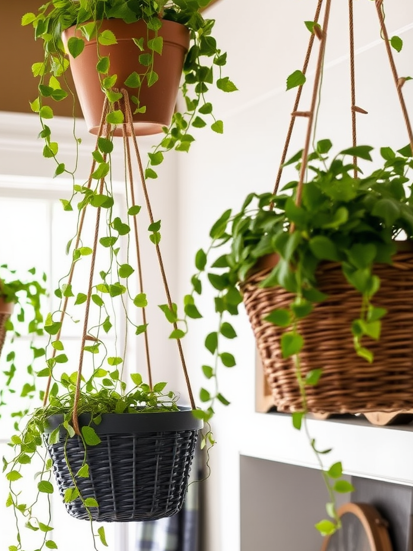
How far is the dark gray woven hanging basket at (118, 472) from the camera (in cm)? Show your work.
Edges: (49, 452), (194, 452)
Physical size ~ 17.8 cm
Size in pixels = 194 - 49 = 145 px
Focal length ~ 870 px
Depth = focal length * physical size / size in pixels = 870 * 17.8 / 145 = 106.8 cm
